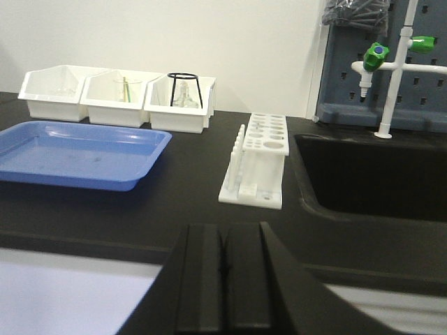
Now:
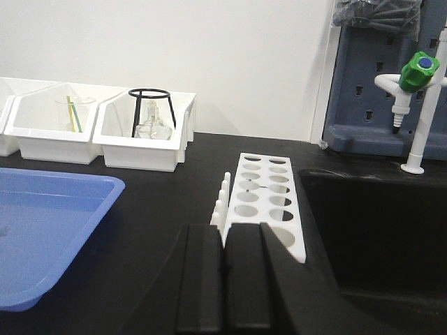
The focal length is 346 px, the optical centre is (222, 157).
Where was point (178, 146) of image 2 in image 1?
[205, 112]
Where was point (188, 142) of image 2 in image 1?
[210, 115]
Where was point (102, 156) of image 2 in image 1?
[147, 122]
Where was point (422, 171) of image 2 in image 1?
[390, 136]
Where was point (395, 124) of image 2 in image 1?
[362, 95]
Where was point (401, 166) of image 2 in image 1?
[375, 133]
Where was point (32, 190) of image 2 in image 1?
[107, 139]
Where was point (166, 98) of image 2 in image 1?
[195, 80]
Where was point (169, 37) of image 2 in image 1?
[195, 34]
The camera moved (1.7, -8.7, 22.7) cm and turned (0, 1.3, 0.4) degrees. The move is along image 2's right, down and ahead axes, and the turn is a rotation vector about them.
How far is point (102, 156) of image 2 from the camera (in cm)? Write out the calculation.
In image 1: (147, 122)
Lens distortion: small
Without the rotation = (147, 122) rotated by (0, -1.3, -0.4) degrees = (138, 122)
Shift in x = 138 - 102 = 36 px
Pixels from centre = 138 - 222 = -84 px
Depth = (focal length * move right - pixels from centre * move ahead) / shift = (346 * 1.7 - (-84) * 22.7) / 36 = (588.2 - (-1906.8)) / 36 = 2495 / 36 = 69.3 cm
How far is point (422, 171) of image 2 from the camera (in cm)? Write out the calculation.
In image 1: (390, 136)
Lens distortion: small
Without the rotation = (390, 136) rotated by (0, -1.3, -0.4) degrees = (380, 135)
Shift in x = 380 - 422 = -42 px
Pixels from centre = 380 - 222 = 158 px
Depth = (focal length * move right - pixels from centre * move ahead) / shift = (346 * 1.7 - 158 * 22.7) / (-42) = (588.2 - 3586.6) / (-42) = -2998.4 / (-42) = 71.4 cm
